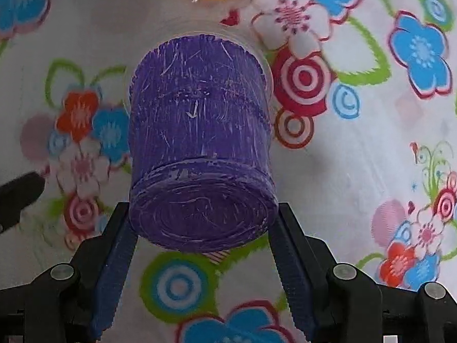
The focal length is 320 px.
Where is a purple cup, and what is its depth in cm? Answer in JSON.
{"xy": [201, 90], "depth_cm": 10.8}
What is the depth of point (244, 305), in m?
0.196
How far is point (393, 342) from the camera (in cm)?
19.5
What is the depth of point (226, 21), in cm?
23.5
